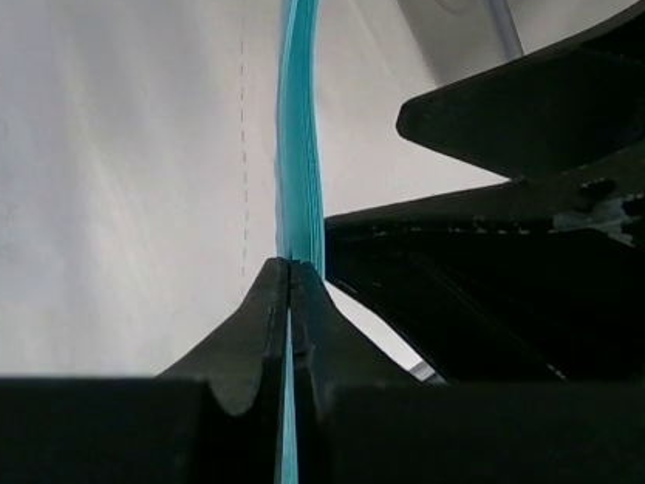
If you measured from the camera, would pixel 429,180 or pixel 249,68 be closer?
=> pixel 249,68
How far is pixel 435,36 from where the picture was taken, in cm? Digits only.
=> 33.7
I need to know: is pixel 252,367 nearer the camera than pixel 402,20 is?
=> yes
